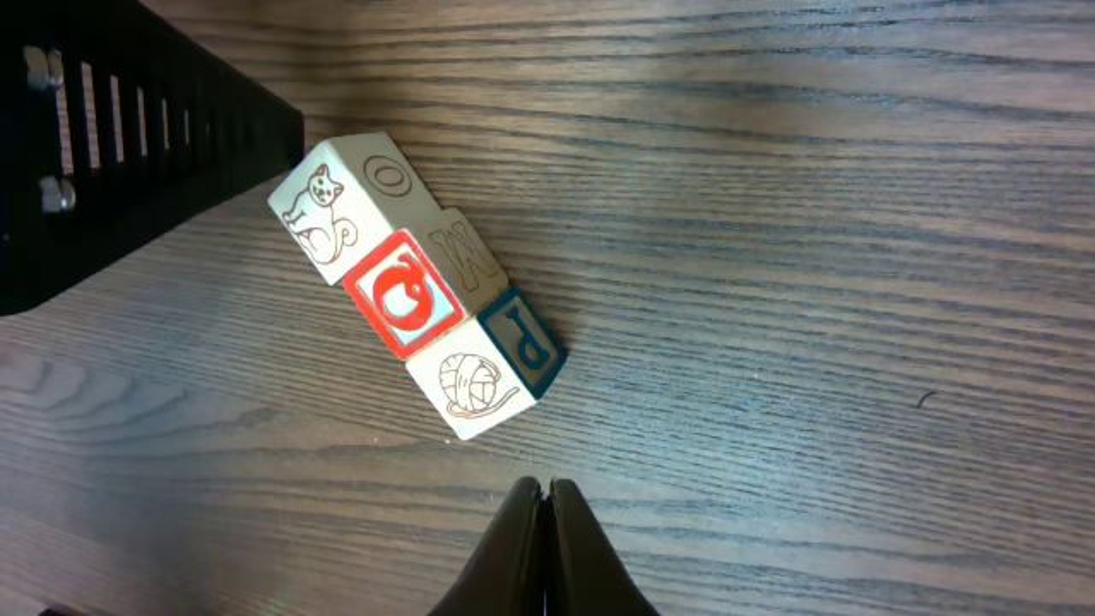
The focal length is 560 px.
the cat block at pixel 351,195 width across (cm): 3.9
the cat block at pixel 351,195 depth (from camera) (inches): 5.8
